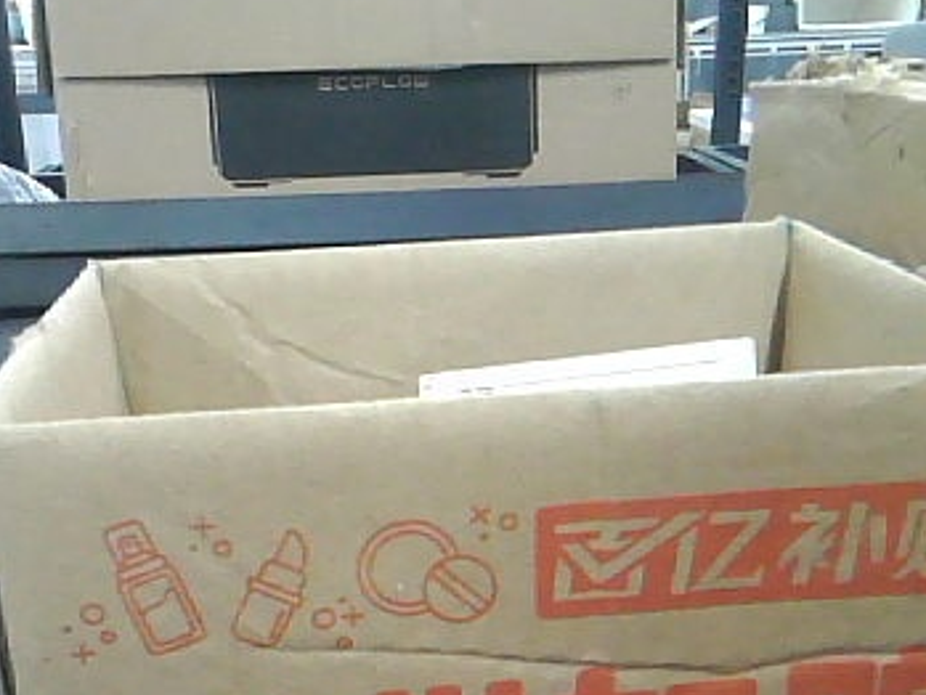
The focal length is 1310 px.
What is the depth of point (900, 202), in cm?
35.3
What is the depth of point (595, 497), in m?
0.251
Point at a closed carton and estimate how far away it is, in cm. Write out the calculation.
Location: (354, 46)
Endpoints: (51, 57), (675, 57)
Span in the image = 675 - 51 = 624 px
Physical span ~ 47.6 cm
Depth = focal length * physical span / span in the image = 1310 * 47.6 / 624 = 99.9 cm
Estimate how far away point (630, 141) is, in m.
1.044
